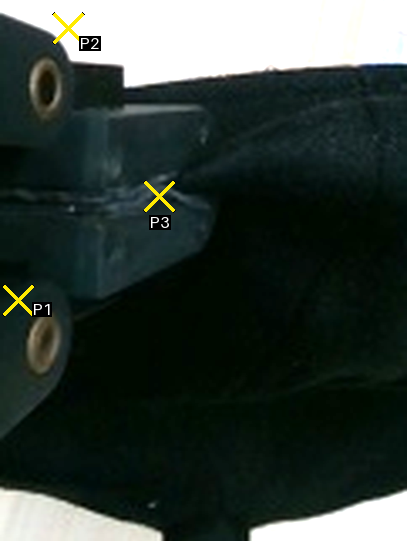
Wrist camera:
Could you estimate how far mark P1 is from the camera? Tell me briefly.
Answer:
Its depth is about 7.3 centimetres.
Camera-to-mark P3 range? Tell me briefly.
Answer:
9.7 centimetres from the camera.
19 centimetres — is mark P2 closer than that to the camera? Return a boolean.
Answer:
false
